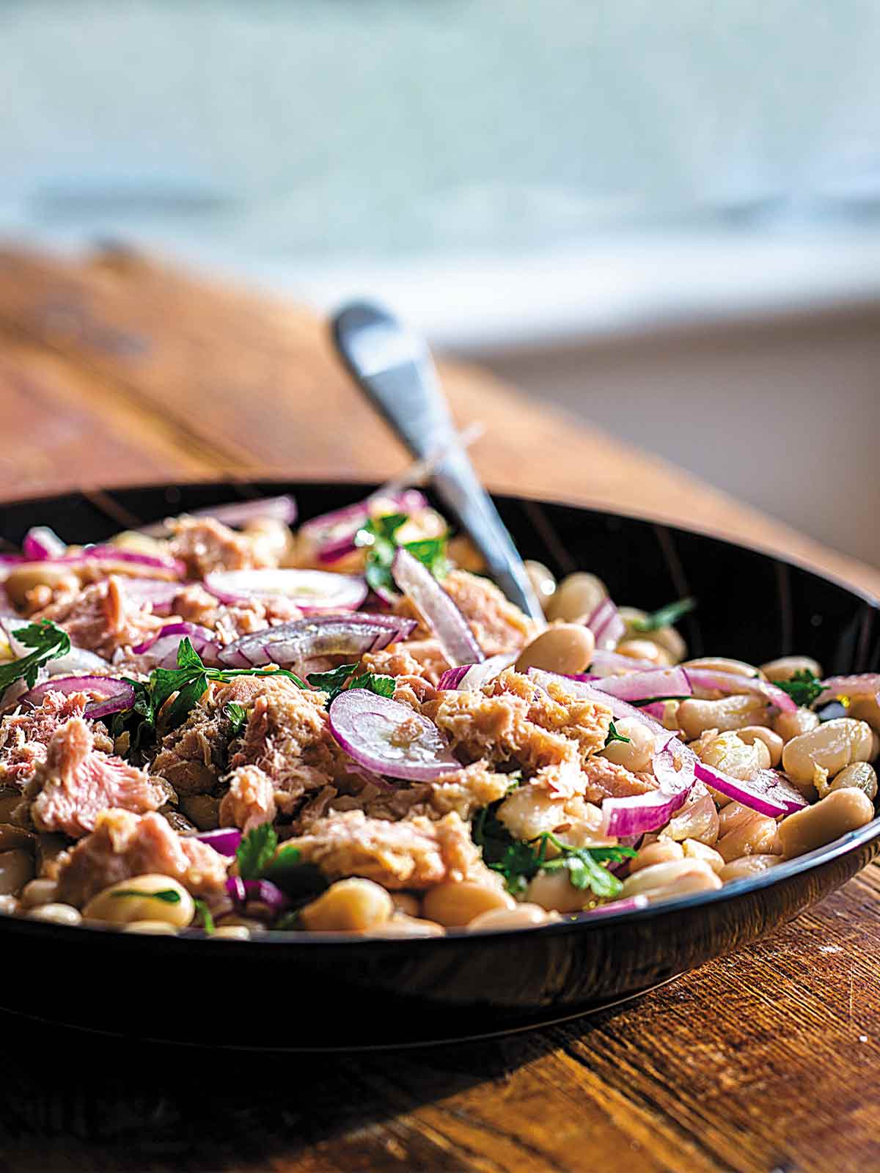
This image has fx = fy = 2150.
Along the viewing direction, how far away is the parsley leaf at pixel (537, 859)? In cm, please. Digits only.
44.7

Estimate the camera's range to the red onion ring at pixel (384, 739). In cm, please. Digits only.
46.3

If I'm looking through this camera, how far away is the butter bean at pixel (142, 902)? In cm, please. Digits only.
42.0

